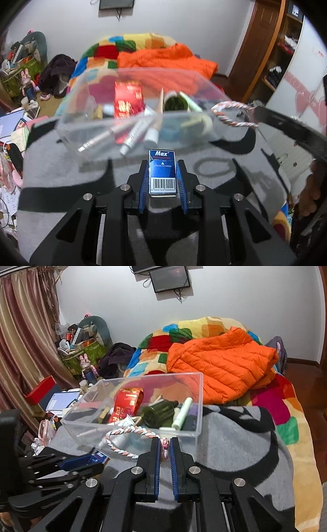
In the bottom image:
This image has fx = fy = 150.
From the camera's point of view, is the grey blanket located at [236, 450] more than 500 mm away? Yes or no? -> No.
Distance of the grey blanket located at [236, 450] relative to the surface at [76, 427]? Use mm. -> 276 mm.
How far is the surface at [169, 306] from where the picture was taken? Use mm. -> 1438 mm.
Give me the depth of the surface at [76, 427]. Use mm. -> 224 mm.
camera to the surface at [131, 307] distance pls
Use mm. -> 1497 mm.
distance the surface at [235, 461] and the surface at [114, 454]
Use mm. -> 209 mm.
